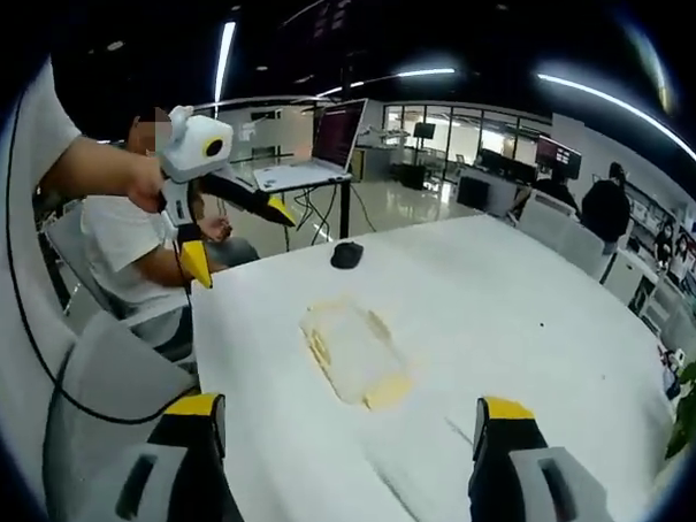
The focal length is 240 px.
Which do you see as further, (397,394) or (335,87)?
(335,87)

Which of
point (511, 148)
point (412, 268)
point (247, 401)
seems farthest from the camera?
point (511, 148)

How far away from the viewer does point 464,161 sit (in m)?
4.437

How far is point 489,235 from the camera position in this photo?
0.779 meters

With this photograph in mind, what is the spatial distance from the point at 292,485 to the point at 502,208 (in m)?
4.050

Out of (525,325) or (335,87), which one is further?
(335,87)

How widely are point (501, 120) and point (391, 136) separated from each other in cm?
252.6

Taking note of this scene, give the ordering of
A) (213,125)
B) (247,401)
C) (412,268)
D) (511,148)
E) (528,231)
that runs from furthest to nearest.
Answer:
(511,148), (528,231), (412,268), (247,401), (213,125)

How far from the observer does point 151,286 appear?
51.4cm

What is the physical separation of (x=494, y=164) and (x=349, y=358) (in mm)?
4485

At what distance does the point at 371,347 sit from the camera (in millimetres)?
340

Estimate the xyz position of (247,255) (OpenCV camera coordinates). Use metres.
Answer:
(-0.440, -0.028, 1.007)

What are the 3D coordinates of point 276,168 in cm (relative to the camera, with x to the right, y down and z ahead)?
(-26.2, -34.8, 82.9)

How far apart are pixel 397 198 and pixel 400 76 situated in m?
3.268

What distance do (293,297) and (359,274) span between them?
5.87 inches

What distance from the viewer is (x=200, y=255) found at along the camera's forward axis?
202mm

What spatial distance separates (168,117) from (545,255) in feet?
3.494

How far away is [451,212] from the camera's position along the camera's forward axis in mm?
3500

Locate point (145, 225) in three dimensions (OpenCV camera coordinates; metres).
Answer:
(-0.556, -0.111, 0.493)

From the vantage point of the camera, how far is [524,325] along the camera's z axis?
1.242 feet

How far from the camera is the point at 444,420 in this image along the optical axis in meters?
0.234

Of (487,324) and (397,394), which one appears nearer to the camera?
(397,394)

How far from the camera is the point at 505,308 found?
0.425 meters
